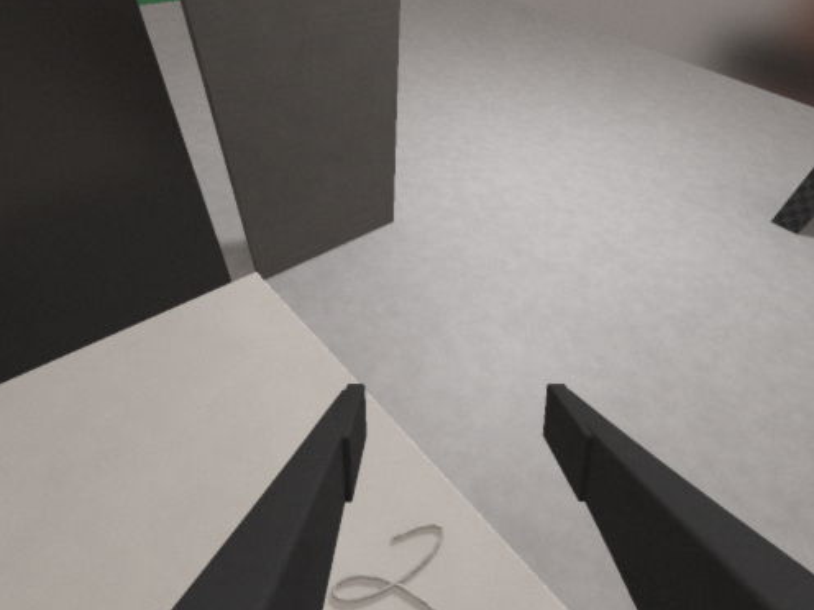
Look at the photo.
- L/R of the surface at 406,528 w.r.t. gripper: Left.
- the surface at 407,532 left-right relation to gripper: Left.
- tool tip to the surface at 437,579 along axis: 17.6 centimetres.
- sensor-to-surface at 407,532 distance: 40.9 centimetres.
